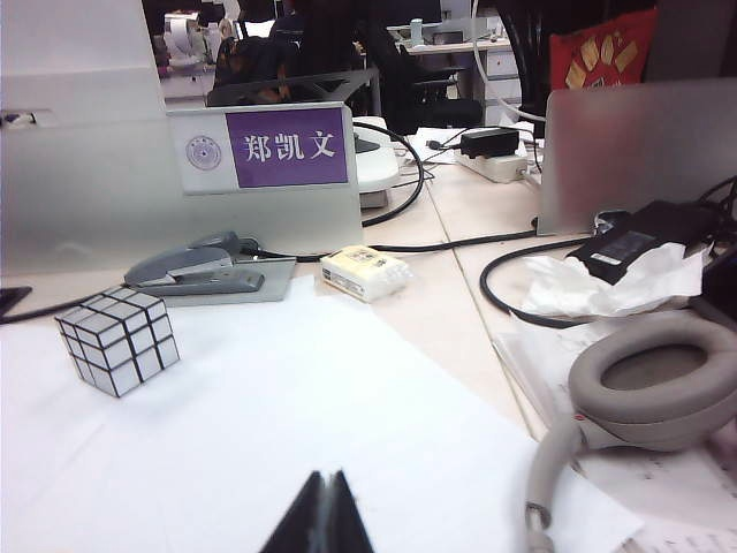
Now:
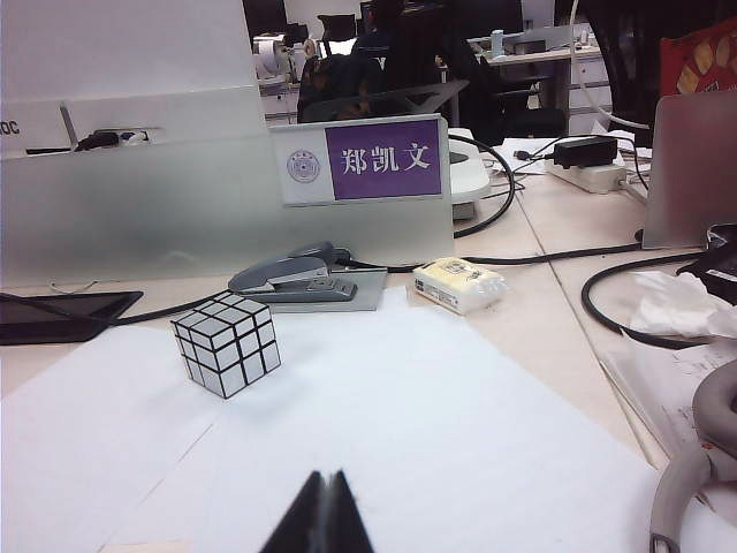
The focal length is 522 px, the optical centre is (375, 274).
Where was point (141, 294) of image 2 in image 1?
[29, 290]
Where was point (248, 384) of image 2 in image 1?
[142, 381]
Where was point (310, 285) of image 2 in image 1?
[214, 276]
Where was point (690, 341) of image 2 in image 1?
[573, 321]
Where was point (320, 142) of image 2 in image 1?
[221, 128]
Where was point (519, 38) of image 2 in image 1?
[438, 28]
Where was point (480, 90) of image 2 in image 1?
[399, 79]
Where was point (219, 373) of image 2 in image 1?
[109, 372]
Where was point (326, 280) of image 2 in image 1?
[231, 271]
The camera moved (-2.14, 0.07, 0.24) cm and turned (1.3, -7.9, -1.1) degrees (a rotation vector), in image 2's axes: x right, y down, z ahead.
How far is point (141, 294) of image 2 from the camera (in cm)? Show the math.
In image 1: (29, 290)
Lens distortion: small
Without the rotation = (29, 290) rotated by (-1.3, 7.9, 1.1) degrees = (124, 295)
Disparity in x = 124 − 141 = -17 px
Pixels from centre = 124 − 375 = -251 px
Depth = (focal length × move right − pixels from centre × move ahead) / disparity = (522 × (-2.14) − (-251) × 0.24) / (-17) = (-1117.08 − (-60.24)) / (-17) = -1056.84 / (-17) = 62.2 cm
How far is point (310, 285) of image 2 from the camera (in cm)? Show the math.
In image 1: (214, 276)
Lens distortion: small
Without the rotation = (214, 276) rotated by (-1.3, 7.9, 1.1) degrees = (290, 285)
Disparity in x = 290 − 310 = -20 px
Pixels from centre = 290 − 375 = -85 px
Depth = (focal length × move right − pixels from centre × move ahead) / disparity = (522 × (-2.14) − (-85) × 0.24) / (-20) = (-1117.08 − (-20.4)) / (-20) = -1096.68 / (-20) = 54.8 cm
